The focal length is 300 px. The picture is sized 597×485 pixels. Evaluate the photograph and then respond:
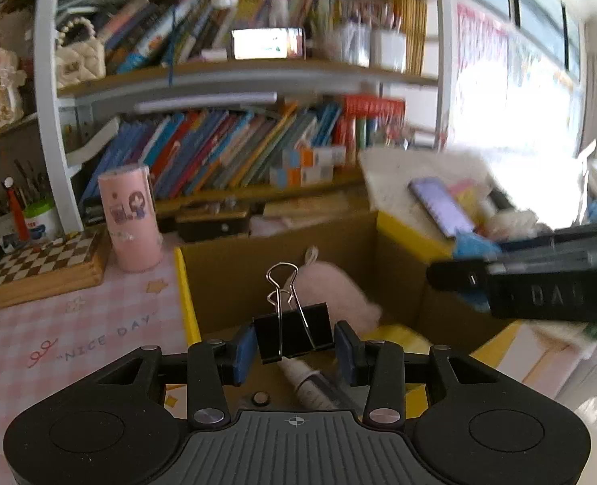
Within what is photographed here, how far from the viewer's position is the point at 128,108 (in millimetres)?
616

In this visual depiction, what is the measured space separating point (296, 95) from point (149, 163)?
0.397 metres

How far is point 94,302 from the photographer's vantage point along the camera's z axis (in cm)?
37.0

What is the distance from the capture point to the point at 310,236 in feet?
1.078

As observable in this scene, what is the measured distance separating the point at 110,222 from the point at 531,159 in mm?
2106

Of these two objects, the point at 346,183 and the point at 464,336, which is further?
the point at 346,183

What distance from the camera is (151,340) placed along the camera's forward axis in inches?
12.34

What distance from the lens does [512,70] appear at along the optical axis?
115.8 centimetres

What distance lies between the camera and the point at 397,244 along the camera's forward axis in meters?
0.329

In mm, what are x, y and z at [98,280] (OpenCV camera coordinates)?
(-323, 58, 404)

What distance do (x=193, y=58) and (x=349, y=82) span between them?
528 mm

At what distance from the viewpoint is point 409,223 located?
52.7cm

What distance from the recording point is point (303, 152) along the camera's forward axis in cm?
66.3

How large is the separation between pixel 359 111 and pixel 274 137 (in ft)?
0.832

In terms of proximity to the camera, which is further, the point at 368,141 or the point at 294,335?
the point at 368,141

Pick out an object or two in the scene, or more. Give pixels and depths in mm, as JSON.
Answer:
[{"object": "pink checked tablecloth", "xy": [76, 332], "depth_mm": 312}, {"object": "white tube", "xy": [311, 384], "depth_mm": 233}, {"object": "black binder clip", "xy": [293, 332], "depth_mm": 140}, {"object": "pink plush toy", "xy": [337, 296], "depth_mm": 280}]

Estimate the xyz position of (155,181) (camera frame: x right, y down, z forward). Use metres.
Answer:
(-0.312, -0.137, 0.599)

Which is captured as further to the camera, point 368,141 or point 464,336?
point 368,141
